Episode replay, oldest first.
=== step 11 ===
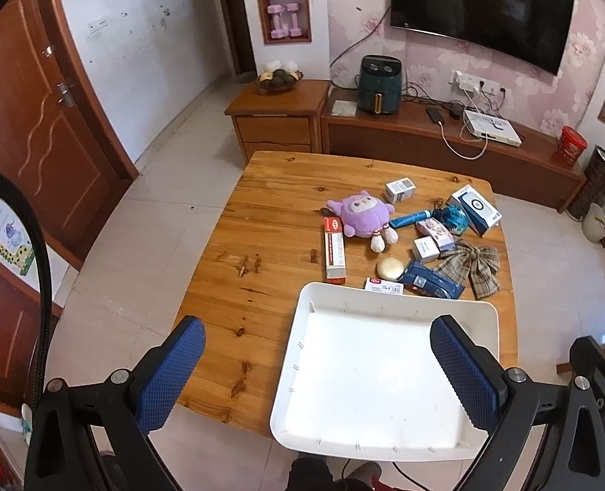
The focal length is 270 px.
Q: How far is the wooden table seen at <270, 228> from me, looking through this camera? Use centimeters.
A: 56.6 cm
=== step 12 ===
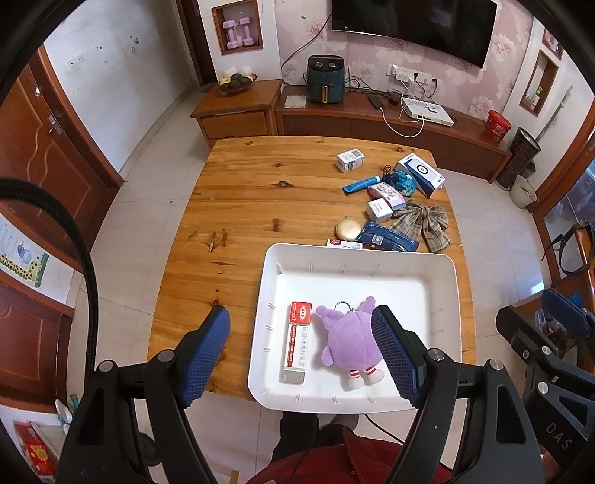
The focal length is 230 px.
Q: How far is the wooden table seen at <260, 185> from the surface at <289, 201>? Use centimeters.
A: 7.9 cm
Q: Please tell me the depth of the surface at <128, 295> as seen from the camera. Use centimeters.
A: 97.8 cm
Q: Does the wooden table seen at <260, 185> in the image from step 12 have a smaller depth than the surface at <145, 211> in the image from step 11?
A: yes
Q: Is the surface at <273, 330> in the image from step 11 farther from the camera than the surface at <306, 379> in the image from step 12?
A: yes
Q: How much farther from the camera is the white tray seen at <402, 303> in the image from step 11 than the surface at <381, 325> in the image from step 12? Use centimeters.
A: 29.2 cm
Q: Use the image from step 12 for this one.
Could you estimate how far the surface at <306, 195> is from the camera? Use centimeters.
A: 47.5 cm
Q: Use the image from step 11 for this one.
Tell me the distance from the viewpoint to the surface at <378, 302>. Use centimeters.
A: 41.0 cm
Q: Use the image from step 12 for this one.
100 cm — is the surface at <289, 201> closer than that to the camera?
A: yes
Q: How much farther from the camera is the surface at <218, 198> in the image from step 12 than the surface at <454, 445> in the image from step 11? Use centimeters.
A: 17.9 cm
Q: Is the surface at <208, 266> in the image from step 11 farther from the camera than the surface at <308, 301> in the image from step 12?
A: yes
